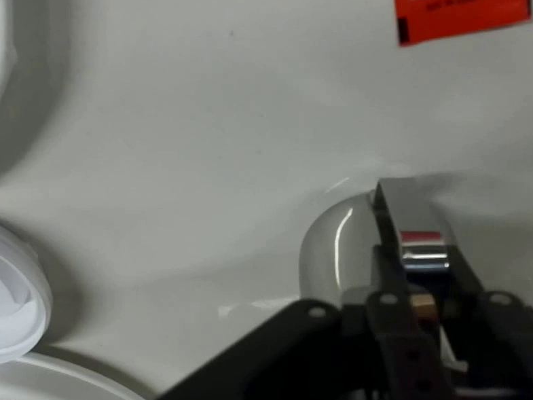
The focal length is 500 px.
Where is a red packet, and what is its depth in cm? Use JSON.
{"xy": [448, 5], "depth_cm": 18.4}
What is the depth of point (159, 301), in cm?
26.4
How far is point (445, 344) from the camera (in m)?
0.144
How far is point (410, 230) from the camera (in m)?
0.159
